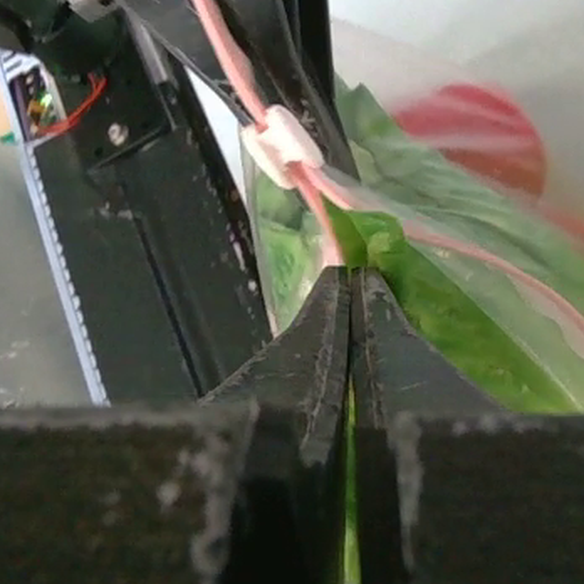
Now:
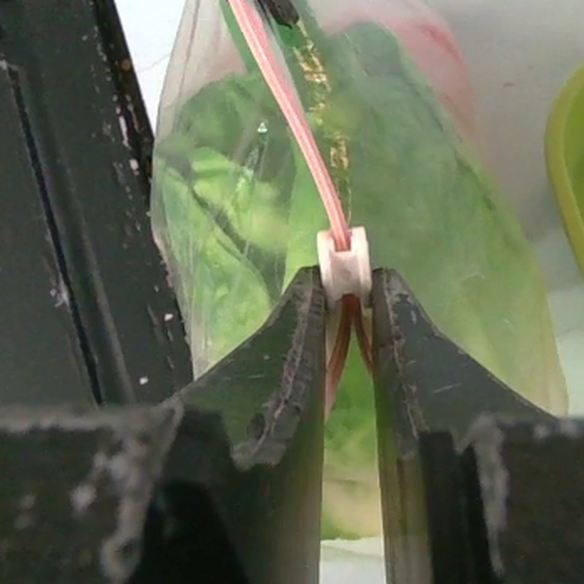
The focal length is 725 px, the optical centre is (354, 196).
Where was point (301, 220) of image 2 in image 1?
hidden
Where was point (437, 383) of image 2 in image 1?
on the gripper
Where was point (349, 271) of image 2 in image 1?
moved
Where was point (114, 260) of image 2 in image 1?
hidden
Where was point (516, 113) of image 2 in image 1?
out of view
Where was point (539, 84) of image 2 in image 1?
out of view
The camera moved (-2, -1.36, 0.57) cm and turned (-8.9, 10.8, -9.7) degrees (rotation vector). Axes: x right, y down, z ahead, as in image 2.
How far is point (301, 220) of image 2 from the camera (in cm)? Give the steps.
Match in image 1: hidden, so can't triangulate
Depth ≈ 16.8 cm
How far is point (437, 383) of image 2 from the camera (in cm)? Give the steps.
Match in image 1: it moves with the camera, so can't triangulate
Depth ≈ 8.5 cm
